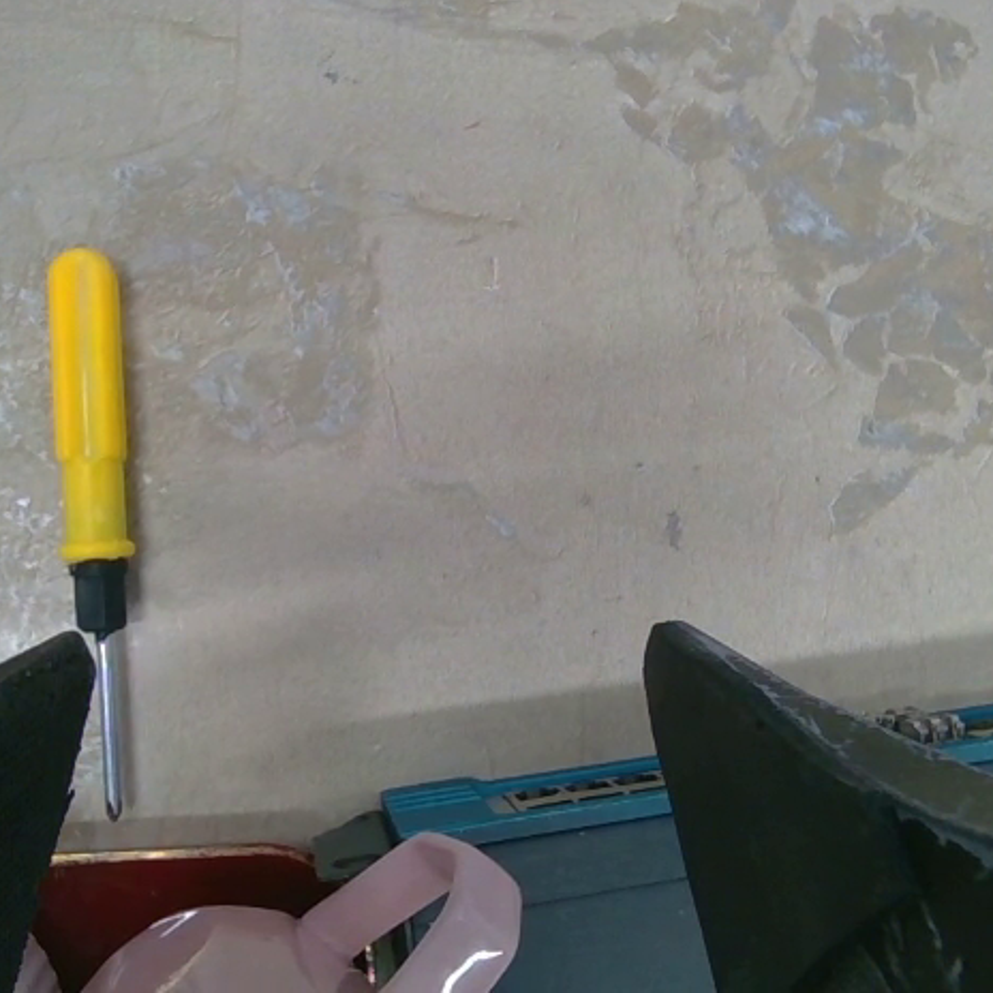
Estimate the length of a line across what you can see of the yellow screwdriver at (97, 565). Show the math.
Real size ≈ 14.9 cm
Edge pixels: (80, 248), (112, 819)
Size in pixels = √((112 − 80)² + (819 − 248)²) = 572 px
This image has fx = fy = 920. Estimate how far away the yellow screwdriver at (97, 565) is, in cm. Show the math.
Depth = focal length × real size / size in pixels = 920 × 14.9 / 572 = 24.0 cm
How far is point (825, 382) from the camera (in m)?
0.285
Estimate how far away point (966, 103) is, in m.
0.299
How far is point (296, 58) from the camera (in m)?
0.264
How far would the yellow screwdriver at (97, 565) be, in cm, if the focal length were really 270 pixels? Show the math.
Depth = focal length × real size / size in pixels = 270 × 14.9 / 572 = 7.0 cm
